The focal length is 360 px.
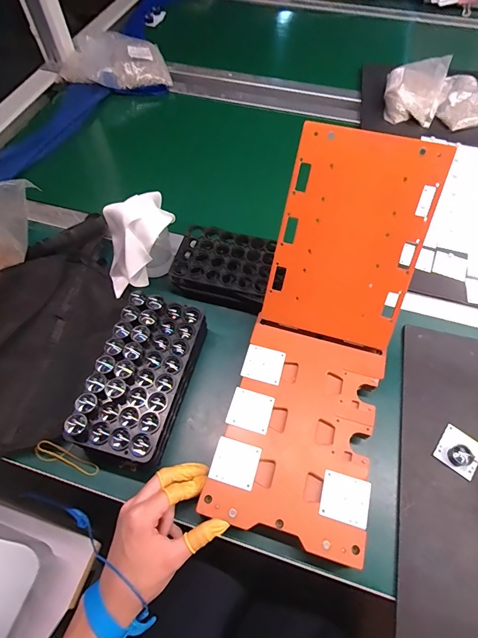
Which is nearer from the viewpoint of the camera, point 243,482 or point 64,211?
point 243,482

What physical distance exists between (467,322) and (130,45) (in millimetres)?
932

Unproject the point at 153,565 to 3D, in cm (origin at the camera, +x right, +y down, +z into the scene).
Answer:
(-8.1, 23.4, 34.1)

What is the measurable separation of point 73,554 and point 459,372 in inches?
24.51

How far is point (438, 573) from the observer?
36.3 cm

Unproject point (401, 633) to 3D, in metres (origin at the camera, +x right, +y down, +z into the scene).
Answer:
(0.154, 0.298, 0.341)

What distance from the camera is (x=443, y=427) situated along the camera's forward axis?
436 millimetres

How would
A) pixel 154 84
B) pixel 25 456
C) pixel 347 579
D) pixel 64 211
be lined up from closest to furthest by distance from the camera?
pixel 347 579, pixel 25 456, pixel 64 211, pixel 154 84

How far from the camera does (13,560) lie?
459mm

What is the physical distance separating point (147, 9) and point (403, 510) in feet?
4.237

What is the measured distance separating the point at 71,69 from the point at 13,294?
2.094 feet

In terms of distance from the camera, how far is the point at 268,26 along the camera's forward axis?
110.5 cm

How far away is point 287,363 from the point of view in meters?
0.450

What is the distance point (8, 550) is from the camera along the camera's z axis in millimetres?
456

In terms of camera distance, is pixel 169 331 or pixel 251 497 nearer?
pixel 251 497

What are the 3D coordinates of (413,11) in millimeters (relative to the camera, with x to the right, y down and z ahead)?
(499, -877, 1025)

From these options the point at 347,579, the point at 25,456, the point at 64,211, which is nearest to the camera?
the point at 347,579

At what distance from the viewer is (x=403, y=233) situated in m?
0.406

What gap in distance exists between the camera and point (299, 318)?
0.458 meters

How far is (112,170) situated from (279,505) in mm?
921

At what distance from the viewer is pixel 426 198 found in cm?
61.7

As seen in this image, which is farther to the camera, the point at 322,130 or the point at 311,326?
the point at 311,326

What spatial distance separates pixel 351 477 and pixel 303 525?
0.233ft
